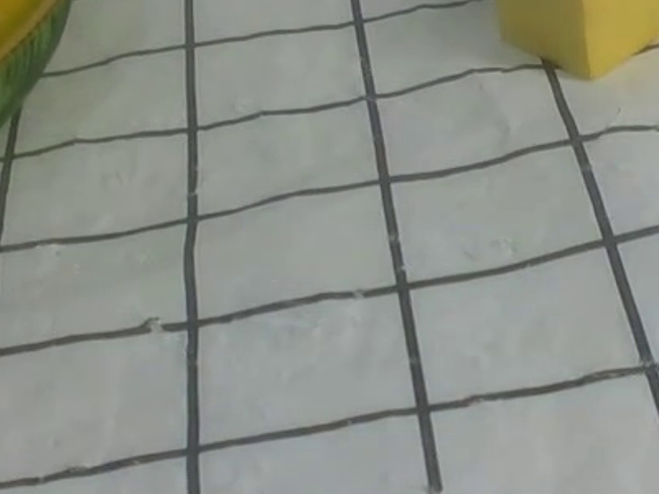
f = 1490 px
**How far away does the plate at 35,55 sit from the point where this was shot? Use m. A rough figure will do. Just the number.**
0.42

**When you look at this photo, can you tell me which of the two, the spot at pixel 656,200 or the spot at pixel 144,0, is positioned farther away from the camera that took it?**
spot at pixel 144,0

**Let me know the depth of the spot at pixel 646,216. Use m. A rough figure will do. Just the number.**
0.35

